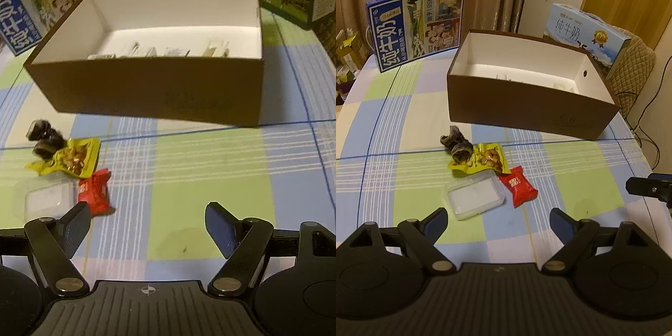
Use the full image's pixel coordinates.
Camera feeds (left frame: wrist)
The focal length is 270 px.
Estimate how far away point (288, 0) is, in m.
0.421
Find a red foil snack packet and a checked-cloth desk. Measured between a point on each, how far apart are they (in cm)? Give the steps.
Red foil snack packet: pixel (95, 191), depth ≈ 33.2 cm
Checked-cloth desk: pixel (220, 182), depth ≈ 31.9 cm
Offset in the image plane ≈ 15.6 cm
Depth offset = 33.2 - 31.9 = 1.3 cm
Distance = √(offset in the image plane² + depth offset²) = √(15.6² + 1.3²) = 15.7 cm
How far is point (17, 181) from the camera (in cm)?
40.1
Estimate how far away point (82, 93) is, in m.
0.392
